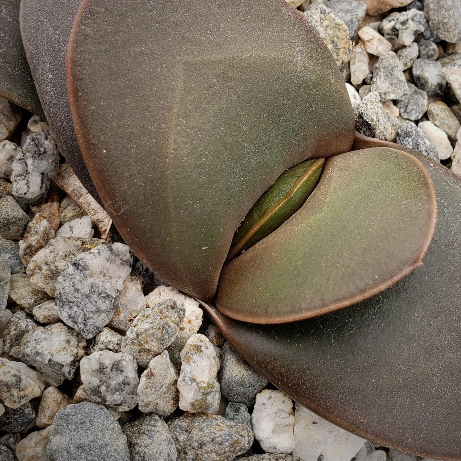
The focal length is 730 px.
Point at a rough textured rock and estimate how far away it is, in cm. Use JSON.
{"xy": [92, 287], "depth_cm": 8.3}
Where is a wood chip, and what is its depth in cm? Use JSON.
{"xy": [83, 198], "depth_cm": 9.2}
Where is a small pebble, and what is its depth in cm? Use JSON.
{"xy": [274, 421], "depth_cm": 8.5}
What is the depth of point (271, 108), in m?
0.081
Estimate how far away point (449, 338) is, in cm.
7.9
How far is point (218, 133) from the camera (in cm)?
7.7
